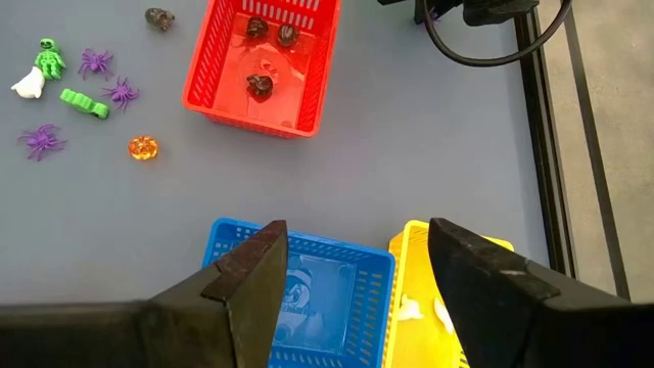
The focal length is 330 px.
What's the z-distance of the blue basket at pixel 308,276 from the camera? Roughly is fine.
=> The camera is 31 cm from the blue basket at pixel 308,276.
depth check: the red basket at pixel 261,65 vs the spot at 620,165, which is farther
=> The farther one is the spot at 620,165.
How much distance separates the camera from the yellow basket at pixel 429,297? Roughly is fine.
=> 34 cm or so.
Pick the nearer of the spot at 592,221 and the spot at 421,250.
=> Closer: the spot at 421,250
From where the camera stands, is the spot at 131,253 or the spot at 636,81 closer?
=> It's the spot at 131,253.
